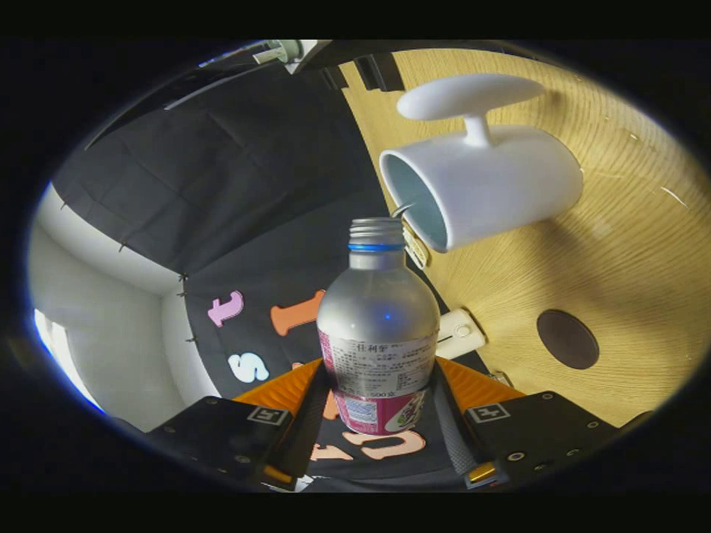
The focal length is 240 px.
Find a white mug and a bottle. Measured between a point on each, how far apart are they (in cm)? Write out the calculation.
White mug: pixel (485, 180), depth ≈ 8.7 cm
Bottle: pixel (380, 313), depth ≈ 9.5 cm
Difference in the image plane ≈ 7.8 cm
Depth difference = 9.5 - 8.7 = 0.8 cm
Straight-line distance = √(difference in the image plane² + depth difference²) = √(7.8² + 0.8²) = 7.8 cm
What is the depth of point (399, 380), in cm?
10.1
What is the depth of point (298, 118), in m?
0.496
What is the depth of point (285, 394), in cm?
8.8
